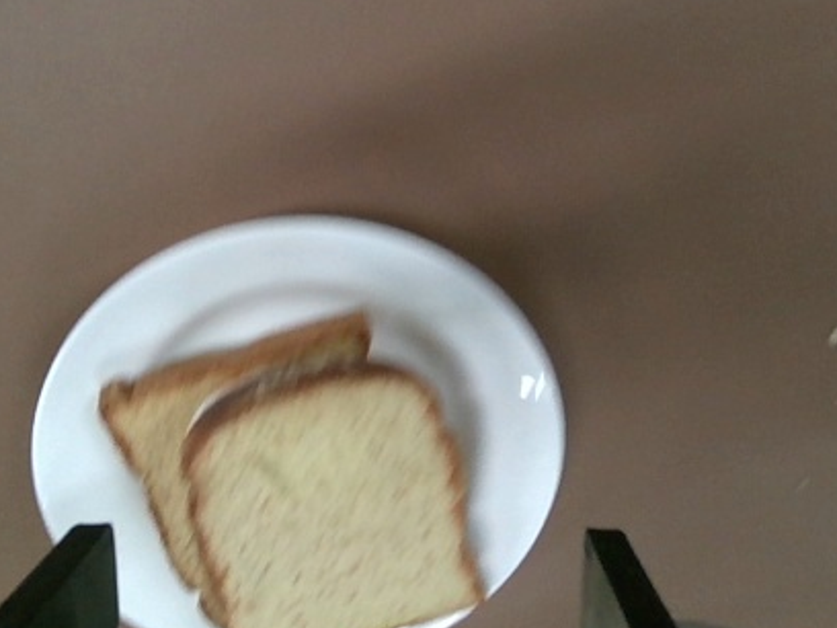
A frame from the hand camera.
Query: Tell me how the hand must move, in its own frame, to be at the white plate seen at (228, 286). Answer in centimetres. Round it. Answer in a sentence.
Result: It's 6 cm left, 3 cm up and 16 cm forward in the gripper's frame.
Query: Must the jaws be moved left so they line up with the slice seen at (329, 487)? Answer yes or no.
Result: Yes.
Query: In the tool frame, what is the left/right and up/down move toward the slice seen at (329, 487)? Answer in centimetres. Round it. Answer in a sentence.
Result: The sideways and vertical offset from the gripper's axis to the slice seen at (329, 487) is 2 cm left and 4 cm down.
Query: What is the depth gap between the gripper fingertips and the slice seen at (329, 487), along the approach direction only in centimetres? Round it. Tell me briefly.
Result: Around 14 cm forward.
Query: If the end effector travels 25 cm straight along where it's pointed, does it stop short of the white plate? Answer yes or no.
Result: No.
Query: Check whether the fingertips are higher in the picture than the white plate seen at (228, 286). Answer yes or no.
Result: No.
